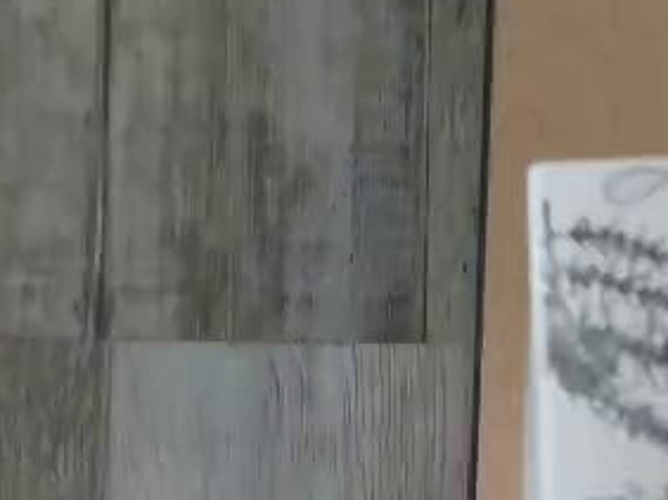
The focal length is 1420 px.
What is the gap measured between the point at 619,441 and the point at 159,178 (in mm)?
290

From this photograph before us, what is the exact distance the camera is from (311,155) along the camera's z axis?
0.390 metres

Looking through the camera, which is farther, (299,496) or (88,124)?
(88,124)

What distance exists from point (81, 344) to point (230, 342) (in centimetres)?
3.9

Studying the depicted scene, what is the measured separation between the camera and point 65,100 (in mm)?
400

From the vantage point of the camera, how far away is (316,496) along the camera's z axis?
371 millimetres

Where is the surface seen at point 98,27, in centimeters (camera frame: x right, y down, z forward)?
(-6.3, -6.0, 40.3)

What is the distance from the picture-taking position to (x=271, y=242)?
0.386 meters

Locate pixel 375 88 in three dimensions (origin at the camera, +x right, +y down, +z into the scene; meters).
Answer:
(0.011, -0.044, 0.391)

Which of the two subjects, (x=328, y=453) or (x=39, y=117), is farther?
(x=39, y=117)

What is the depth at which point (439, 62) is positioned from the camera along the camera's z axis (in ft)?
1.281

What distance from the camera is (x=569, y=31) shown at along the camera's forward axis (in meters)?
0.312

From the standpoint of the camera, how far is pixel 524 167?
1.010 feet

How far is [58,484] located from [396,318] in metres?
0.097

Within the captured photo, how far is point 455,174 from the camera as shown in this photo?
0.384 meters

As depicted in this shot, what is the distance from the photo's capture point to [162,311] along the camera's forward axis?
386mm

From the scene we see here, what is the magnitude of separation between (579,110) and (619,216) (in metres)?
0.194

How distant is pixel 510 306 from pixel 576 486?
18.9cm

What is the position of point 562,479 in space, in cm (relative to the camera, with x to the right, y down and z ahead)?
(1.9, 1.9, 11.5)

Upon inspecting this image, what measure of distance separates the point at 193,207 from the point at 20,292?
0.050 metres
